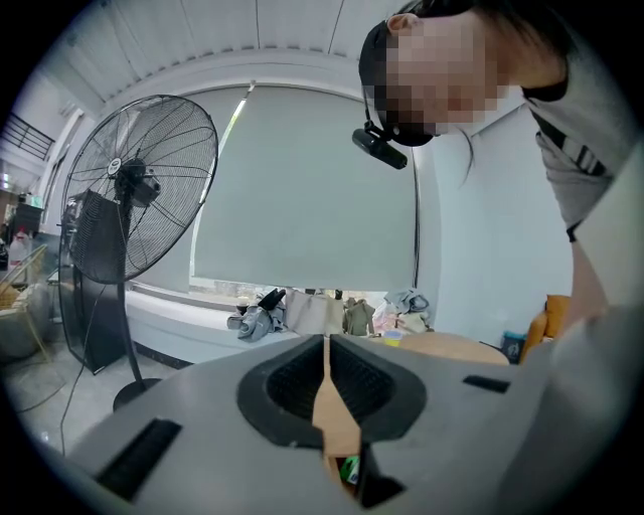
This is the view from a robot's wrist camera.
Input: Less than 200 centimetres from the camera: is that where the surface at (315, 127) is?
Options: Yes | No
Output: Yes
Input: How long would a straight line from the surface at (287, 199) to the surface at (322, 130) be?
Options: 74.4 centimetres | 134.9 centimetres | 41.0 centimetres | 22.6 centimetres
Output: 74.4 centimetres
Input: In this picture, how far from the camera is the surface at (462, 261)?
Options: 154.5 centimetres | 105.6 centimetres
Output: 105.6 centimetres
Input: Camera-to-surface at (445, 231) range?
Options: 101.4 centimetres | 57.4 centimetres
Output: 101.4 centimetres
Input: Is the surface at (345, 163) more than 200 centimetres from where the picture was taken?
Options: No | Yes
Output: No
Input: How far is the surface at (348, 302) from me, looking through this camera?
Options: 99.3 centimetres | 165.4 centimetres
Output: 99.3 centimetres
